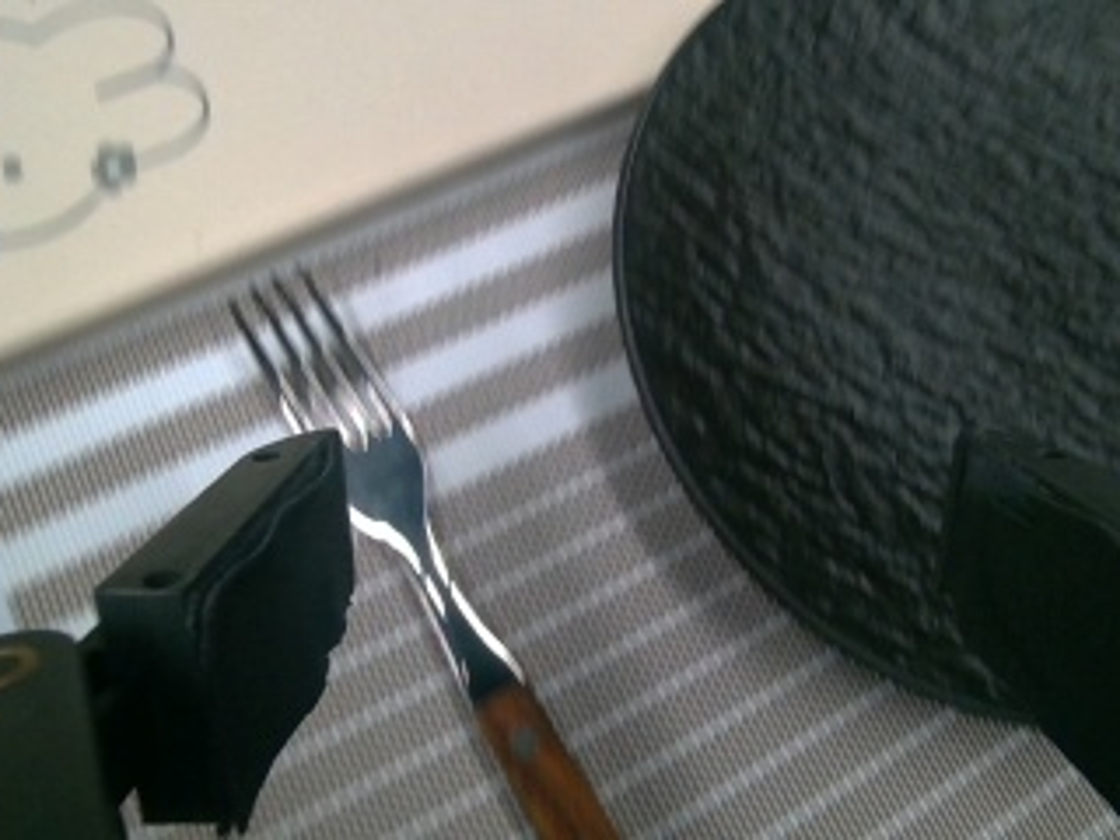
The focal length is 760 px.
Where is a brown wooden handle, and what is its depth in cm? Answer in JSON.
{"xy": [544, 775], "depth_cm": 16.6}
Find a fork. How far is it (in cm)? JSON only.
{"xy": [334, 393], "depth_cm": 18.2}
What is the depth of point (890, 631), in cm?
16.1
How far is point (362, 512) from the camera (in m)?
0.177
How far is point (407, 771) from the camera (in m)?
0.166
